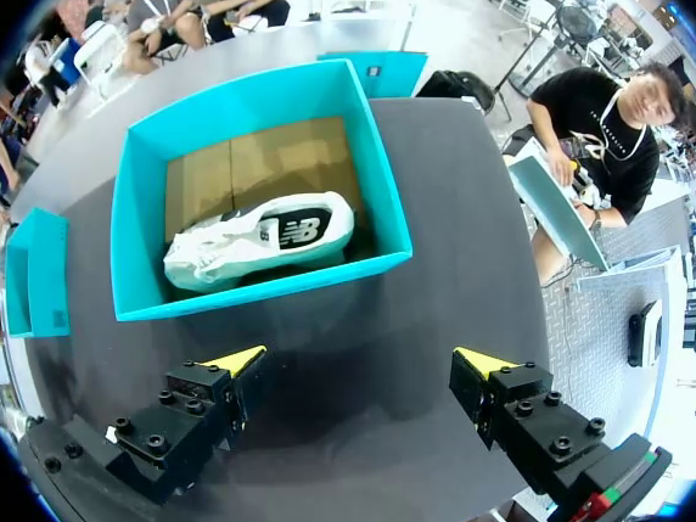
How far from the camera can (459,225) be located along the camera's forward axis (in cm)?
40.9

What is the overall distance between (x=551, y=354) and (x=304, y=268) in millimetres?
1680

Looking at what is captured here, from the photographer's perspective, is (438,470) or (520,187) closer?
(438,470)

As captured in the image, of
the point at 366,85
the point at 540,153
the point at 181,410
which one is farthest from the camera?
the point at 366,85

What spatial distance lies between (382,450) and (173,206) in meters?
0.56

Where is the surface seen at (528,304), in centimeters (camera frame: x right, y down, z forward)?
(34.4, 8.5, 39.6)

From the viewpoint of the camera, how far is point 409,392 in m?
0.36

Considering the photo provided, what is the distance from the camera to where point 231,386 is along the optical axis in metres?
0.08

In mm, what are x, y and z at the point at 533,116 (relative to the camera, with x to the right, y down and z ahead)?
(692, -550, 660)

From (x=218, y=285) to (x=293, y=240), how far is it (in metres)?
0.12

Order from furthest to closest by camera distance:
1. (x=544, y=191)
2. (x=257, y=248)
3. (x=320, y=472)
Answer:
(x=544, y=191) > (x=320, y=472) > (x=257, y=248)

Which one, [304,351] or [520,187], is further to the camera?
[520,187]

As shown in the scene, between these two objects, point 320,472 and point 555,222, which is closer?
point 320,472

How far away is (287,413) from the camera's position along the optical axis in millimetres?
349

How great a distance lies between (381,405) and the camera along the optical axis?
35.9 centimetres

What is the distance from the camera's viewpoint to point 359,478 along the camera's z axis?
33.5 cm

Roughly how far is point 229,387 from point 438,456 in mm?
464

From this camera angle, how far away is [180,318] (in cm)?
35.8

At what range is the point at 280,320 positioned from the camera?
37.0 centimetres

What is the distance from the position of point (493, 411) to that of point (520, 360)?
1.451ft

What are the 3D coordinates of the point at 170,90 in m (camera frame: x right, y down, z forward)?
(-1.216, -1.137, 1.124)

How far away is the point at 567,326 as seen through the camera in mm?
1195

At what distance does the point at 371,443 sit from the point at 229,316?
31.1 cm
